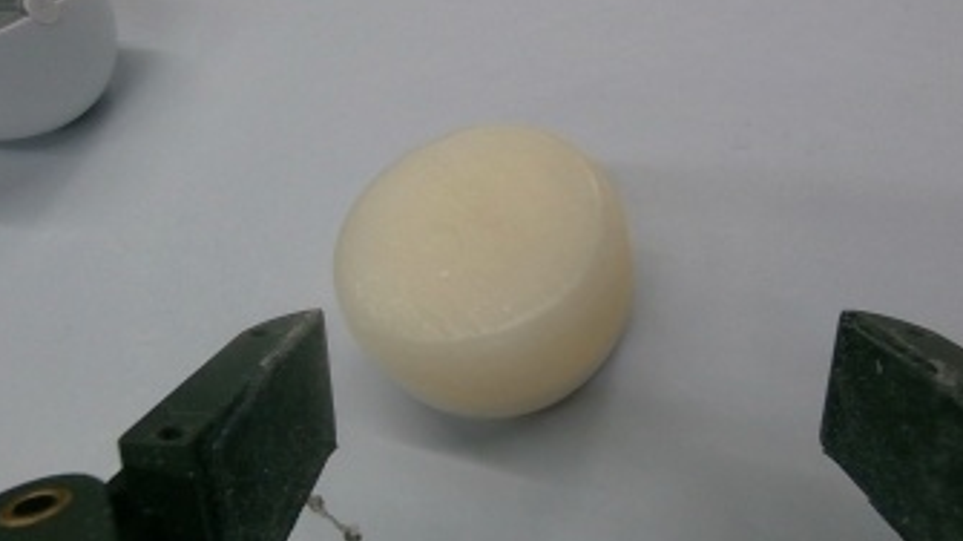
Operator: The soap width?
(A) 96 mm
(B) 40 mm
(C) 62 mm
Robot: C
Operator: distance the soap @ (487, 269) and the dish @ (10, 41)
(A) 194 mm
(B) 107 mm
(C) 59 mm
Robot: A
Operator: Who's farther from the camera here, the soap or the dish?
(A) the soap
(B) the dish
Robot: B
